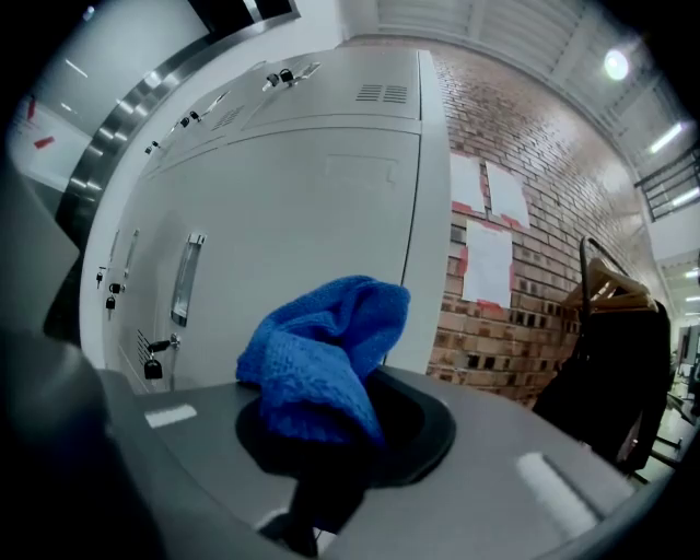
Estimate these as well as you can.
Check whether the distance from the camera to pixel (407,248) is below 20 cm. Format: JSON -> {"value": true}
Which is nearer in depth, pixel (467,339) or pixel (385,219)? Format: JSON -> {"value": "pixel (385,219)"}
What distance is there between pixel (207,322) and pixel (385,219), in centimeters? Format: JSON -> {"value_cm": 18.7}
What depth would a depth sensor at the camera report for pixel (406,162), in centimeters? Format: JSON -> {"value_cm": 12.6}
How much distance separates the camera from pixel (207,322), in centimeters? Format: JSON -> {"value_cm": 12.8}
Estimate the camera's range to pixel (389,256). [centimeters] Format: JSON -> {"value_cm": 11.5}
